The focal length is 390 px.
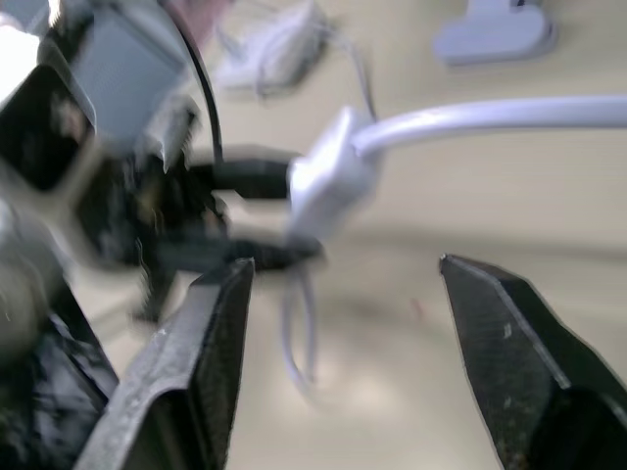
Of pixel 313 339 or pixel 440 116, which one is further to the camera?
pixel 313 339

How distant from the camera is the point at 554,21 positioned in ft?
0.769

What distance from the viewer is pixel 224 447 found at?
0.242ft

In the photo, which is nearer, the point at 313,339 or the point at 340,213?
the point at 340,213

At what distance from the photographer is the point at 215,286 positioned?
7.7cm

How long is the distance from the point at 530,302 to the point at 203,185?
0.494 feet

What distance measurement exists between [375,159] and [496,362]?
60 mm

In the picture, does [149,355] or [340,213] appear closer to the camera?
[149,355]

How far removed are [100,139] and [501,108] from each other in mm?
143

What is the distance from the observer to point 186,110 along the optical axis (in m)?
0.184

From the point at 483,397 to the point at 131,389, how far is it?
67 mm

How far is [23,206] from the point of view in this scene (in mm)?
131

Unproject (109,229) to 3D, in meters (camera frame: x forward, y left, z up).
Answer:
(0.154, 0.080, 0.002)

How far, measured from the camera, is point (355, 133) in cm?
10.6

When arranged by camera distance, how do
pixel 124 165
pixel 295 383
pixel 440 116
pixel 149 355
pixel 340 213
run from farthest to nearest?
pixel 295 383 → pixel 124 165 → pixel 340 213 → pixel 440 116 → pixel 149 355

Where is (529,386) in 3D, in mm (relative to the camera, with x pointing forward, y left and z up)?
(64, -37, -25)

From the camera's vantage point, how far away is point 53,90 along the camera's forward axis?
0.423ft

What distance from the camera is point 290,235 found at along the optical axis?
0.138 m

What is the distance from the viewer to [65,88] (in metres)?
0.133

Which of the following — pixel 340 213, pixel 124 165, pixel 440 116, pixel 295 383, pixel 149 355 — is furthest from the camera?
pixel 295 383

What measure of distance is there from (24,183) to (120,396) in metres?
0.103

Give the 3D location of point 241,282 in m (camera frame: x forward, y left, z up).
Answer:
(0.086, 0.015, -0.011)

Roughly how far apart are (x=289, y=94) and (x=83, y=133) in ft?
0.923
